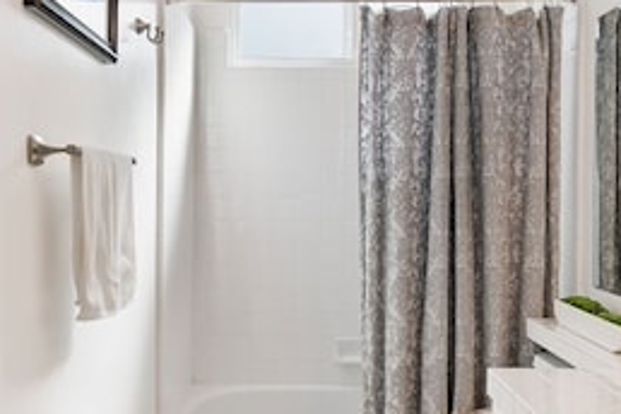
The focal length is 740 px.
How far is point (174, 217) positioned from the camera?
3.05m

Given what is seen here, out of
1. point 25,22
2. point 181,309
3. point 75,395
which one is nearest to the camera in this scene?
point 25,22

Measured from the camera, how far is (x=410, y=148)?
2691mm

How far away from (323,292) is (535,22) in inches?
61.2

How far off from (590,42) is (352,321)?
1.65 m

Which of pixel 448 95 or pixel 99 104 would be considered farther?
pixel 448 95

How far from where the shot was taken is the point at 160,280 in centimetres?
272

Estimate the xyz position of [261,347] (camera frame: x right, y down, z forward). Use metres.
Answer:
(-0.24, 0.67, 3.53)

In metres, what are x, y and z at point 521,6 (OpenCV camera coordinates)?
(0.91, -0.86, 3.22)

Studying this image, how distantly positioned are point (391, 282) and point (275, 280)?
98 centimetres

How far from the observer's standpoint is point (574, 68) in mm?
2770

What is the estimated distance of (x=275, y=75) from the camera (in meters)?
3.52

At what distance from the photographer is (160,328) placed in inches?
106

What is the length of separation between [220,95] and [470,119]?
130 cm

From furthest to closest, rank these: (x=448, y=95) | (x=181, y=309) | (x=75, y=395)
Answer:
(x=181, y=309) → (x=448, y=95) → (x=75, y=395)

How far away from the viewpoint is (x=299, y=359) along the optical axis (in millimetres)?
3531

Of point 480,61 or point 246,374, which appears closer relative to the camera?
point 480,61

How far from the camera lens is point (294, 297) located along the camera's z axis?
353cm

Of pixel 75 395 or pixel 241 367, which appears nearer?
pixel 75 395

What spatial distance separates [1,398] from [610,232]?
190 cm

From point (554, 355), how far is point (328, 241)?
1348mm

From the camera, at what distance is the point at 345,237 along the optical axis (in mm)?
3544

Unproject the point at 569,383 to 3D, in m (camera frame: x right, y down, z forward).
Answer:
(0.59, 0.40, 1.69)
